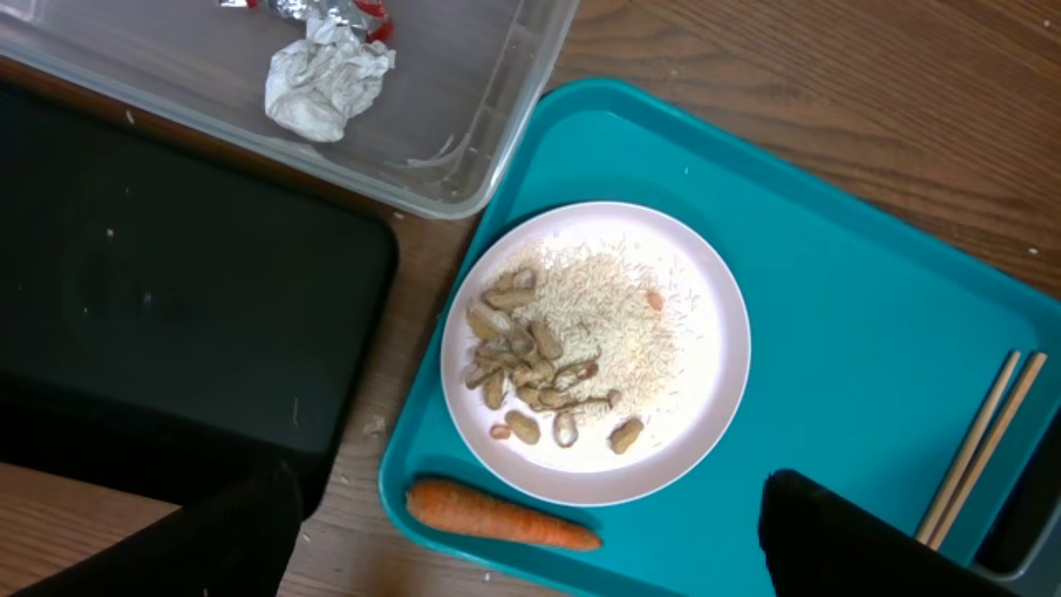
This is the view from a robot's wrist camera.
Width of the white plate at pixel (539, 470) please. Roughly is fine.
19 centimetres
